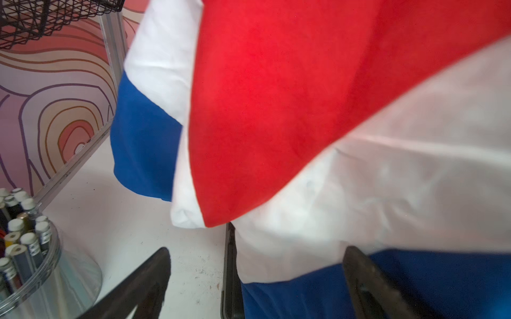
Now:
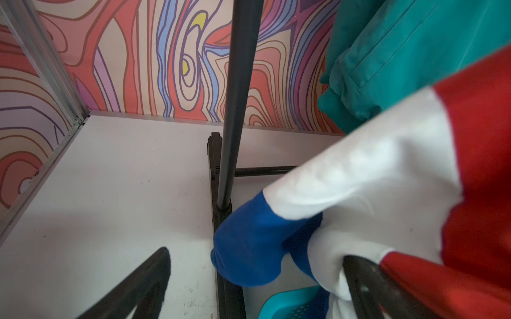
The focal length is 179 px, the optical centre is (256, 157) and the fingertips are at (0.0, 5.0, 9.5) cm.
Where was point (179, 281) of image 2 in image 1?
[193, 251]
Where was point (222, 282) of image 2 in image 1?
[231, 258]
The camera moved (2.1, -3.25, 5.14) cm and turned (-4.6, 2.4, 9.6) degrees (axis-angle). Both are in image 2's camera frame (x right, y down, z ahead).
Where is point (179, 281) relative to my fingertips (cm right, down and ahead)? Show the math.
In image 1: (193, 251)
Lens distortion: small
With the camera's turn undone = (193, 251) rotated by (4.6, -2.4, -9.6) degrees = (202, 244)
Parallax in y = 244 - 281 = -37 px
Pixels from centre = 244 - 157 = 87 px
Depth = (focal length * move down - pixels from centre * move ahead) / parallax = (179 * (-3.25) - 87 * 5.14) / (-37) = (-581.75 - 447.18) / (-37) = -1028.93 / (-37) = 27.8 cm
Right of the camera ≈ -12.0 cm
Down from the camera ≈ 18.1 cm
From the fingertips = (right, down, depth) - fingertips = (-12.0, 18.1, 27.8) - (0.0, 5.0, 9.5) = (-12.0, 13.1, 18.3) cm
Between the fingers? no
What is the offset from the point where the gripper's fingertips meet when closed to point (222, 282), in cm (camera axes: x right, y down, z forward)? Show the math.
In image 1: (231, 258)
Lens distortion: small
With the camera's turn undone = (231, 258) rotated by (4.6, -2.4, -9.6) degrees = (240, 244)
Parallax in y = 244 - 282 = -38 px
Pixels from centre = 244 - 157 = 87 px
Depth = (focal length * move down - pixels from centre * move ahead) / parallax = (179 * (-3.25) - 87 * 5.14) / (-38) = (-581.75 - 447.18) / (-38) = -1028.93 / (-38) = 27.1 cm
Right of the camera ≈ -5.2 cm
Down from the camera ≈ 17.9 cm
From the fingertips = (right, down, depth) - fingertips = (-5.2, 17.9, 27.1) - (0.0, 5.0, 9.5) = (-5.2, 12.9, 17.6) cm
Between the fingers? no
